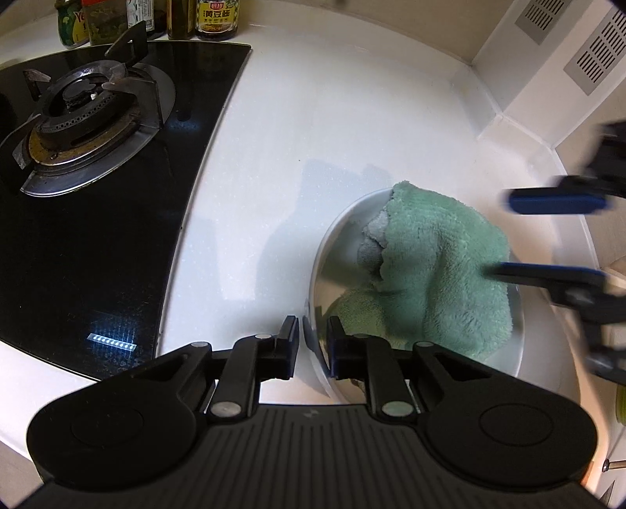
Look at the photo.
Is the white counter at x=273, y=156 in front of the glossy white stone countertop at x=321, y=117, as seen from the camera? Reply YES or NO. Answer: YES
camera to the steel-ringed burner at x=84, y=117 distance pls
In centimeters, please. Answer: approximately 16.9 cm
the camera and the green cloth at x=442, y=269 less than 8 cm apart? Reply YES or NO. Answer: NO
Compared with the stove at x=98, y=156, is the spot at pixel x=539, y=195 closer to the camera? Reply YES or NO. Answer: YES
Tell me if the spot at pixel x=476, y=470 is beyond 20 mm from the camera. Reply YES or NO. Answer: YES
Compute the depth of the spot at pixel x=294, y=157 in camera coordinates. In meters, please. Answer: approximately 0.255 m
